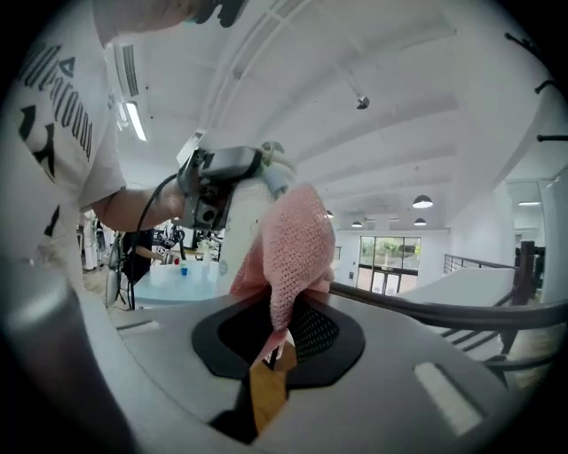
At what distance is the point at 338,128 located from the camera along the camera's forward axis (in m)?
2.463

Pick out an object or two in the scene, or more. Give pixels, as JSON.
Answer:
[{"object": "cloth", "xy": [289, 248]}]

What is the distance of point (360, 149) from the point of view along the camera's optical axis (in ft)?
9.606

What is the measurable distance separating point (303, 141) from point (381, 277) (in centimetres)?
706.9

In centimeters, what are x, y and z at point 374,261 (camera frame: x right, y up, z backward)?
(467.4, -202.4, -601.4)

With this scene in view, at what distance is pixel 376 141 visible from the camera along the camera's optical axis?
251.5 centimetres

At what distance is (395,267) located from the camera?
5.246 m

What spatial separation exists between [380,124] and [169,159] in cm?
578.8

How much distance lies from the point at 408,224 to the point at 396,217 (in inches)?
26.23

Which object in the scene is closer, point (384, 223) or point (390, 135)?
point (390, 135)

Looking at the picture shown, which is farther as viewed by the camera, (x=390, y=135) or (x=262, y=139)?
(x=262, y=139)

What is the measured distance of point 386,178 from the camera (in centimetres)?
368.2

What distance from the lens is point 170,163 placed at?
136.69 inches

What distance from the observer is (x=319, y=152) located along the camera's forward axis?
3411 mm

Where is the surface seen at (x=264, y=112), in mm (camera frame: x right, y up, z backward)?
(-407, 2223, -2258)

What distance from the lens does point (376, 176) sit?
12.194ft

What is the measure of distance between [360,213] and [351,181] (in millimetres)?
2579

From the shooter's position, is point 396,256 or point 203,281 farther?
point 396,256
